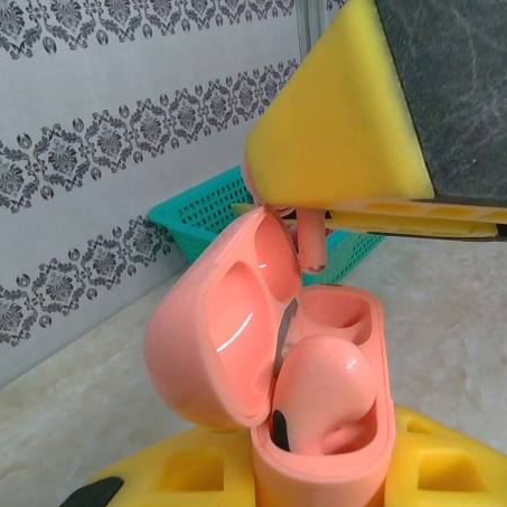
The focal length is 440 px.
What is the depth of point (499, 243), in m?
0.641
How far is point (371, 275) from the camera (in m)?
0.598
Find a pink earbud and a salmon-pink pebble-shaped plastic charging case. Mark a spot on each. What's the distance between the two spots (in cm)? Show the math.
Pink earbud: pixel (326, 391), depth ≈ 6.0 cm
Salmon-pink pebble-shaped plastic charging case: pixel (188, 355), depth ≈ 5.3 cm
Difference in the image plane ≈ 1.8 cm
Depth difference = 6.0 − 5.3 = 0.7 cm
Total distance = √(difference in the image plane² + depth difference²) = √(1.8² + 0.7²) = 1.9 cm
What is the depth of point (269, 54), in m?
0.688
